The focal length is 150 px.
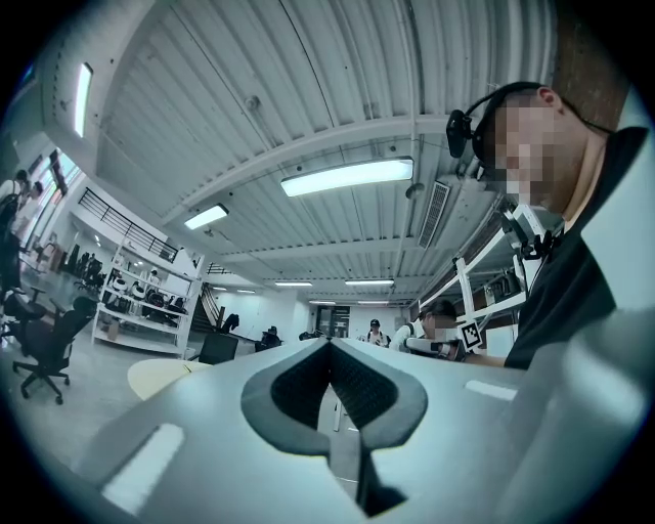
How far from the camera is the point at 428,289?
12.791ft

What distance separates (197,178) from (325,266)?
10.945 feet

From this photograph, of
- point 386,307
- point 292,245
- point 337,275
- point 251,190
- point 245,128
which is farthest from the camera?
point 386,307

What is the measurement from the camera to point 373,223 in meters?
2.350

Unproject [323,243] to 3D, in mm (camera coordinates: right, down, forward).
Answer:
(-57, -358, 3052)

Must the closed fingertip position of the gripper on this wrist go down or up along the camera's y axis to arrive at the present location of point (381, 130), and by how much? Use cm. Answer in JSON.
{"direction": "up", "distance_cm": 110.7}

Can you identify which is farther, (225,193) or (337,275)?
(337,275)

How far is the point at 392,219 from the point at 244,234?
9.430 feet

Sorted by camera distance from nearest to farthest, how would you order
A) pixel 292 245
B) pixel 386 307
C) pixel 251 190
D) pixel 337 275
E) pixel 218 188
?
pixel 218 188
pixel 251 190
pixel 292 245
pixel 337 275
pixel 386 307

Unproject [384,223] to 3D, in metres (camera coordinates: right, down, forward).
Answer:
(0.908, -0.592, 2.324)

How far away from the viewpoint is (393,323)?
5003 mm

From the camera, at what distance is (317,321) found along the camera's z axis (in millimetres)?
5326

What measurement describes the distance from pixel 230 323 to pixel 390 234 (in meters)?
5.945

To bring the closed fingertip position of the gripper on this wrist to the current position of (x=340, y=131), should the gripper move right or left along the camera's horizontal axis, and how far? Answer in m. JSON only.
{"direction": "right", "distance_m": 0.107}

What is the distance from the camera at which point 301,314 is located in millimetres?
5437

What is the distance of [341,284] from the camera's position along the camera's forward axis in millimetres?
4888

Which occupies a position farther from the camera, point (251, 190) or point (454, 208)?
point (251, 190)

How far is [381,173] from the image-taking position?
116.2 cm

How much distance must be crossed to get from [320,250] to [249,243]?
170.6 cm

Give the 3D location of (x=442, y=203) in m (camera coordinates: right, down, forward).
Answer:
(1.279, -0.641, 1.417)

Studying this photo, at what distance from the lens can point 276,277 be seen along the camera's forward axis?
535.2 centimetres

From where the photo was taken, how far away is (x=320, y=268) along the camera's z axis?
4283mm

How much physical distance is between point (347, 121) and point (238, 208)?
2.058 metres

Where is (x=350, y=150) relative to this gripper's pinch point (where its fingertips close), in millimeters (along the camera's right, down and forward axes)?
(231, -1164, 1247)

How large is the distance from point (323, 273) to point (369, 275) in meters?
1.367

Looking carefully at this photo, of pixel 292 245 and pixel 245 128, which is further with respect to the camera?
pixel 292 245

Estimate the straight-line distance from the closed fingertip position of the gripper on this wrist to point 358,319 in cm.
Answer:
575.5
